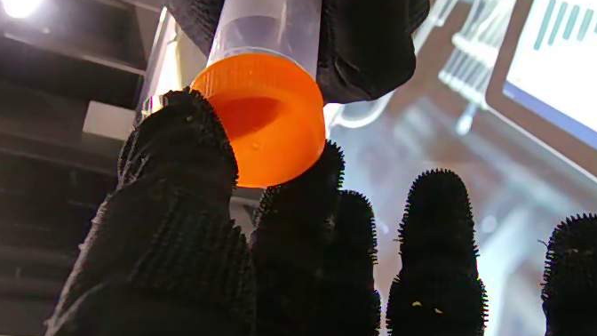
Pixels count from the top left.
| more distant: the point at (93, 133) or the point at (381, 188) | The point at (93, 133) |
| the point at (467, 119) camera range | 87 cm |
| shallower of the point at (378, 196) and the point at (534, 209) | The point at (534, 209) |
| sensor-to-point at (28, 283) distance | 307 cm |
| dist the point at (467, 119) to the point at (93, 133) | 419 cm |
| camera-to-point at (545, 0) distance | 80 cm |
